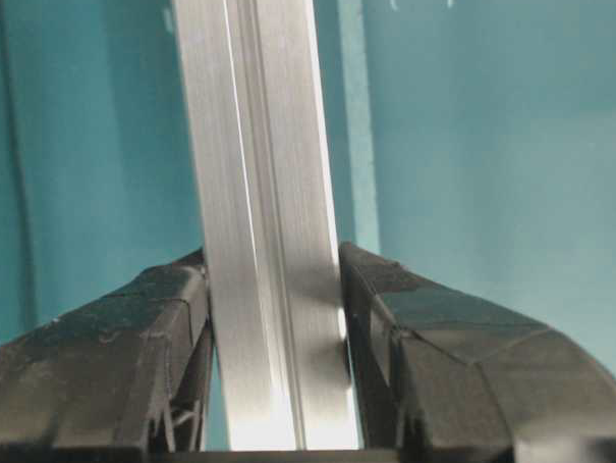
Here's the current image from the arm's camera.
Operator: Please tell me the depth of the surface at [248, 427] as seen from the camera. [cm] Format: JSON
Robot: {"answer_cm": 14.5}
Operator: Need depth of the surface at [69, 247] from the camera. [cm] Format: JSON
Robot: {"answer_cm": 33.7}
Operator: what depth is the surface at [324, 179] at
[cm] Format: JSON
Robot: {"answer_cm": 13.8}
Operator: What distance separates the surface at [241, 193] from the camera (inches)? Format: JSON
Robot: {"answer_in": 5.4}
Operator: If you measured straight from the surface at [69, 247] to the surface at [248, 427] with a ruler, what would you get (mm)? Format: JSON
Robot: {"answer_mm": 225}
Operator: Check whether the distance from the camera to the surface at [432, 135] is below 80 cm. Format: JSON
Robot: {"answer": true}
